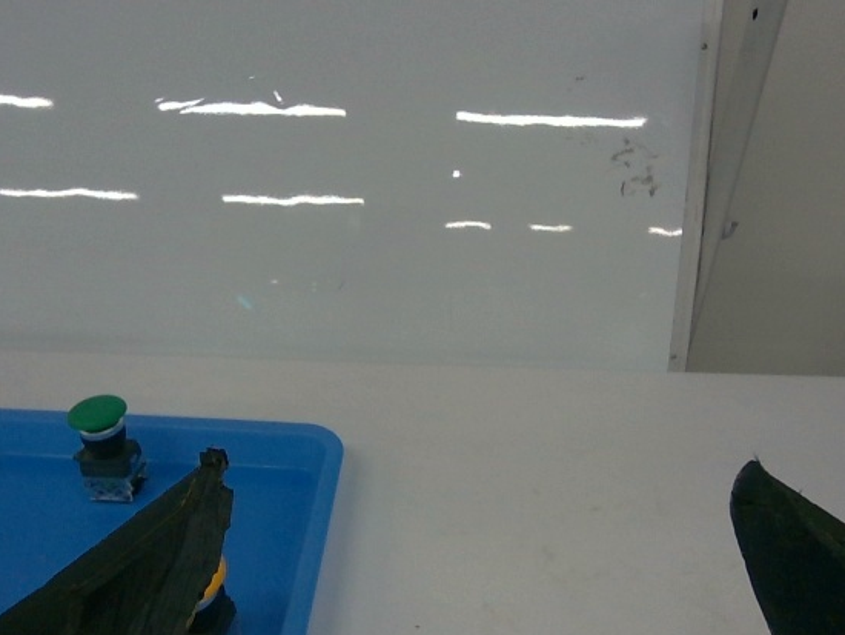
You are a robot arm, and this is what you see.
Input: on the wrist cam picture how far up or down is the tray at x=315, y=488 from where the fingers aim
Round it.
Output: 24 cm down.
